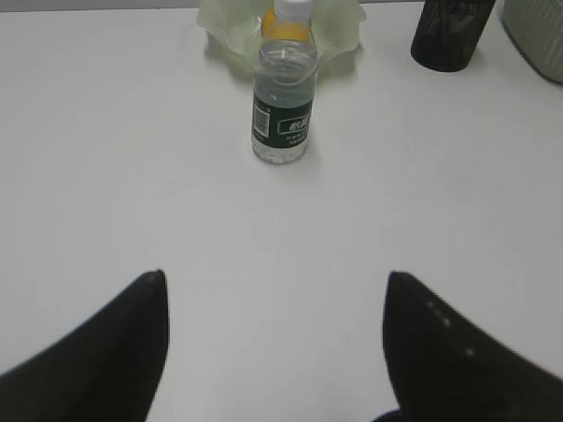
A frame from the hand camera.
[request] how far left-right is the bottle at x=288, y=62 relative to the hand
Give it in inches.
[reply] right by 0.6
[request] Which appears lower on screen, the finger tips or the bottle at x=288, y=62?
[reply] the finger tips
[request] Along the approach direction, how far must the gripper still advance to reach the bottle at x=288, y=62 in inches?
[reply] 11.9
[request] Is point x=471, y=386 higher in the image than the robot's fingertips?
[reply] no
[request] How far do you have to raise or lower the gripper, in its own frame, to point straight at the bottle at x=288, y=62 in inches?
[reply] up by 1.2
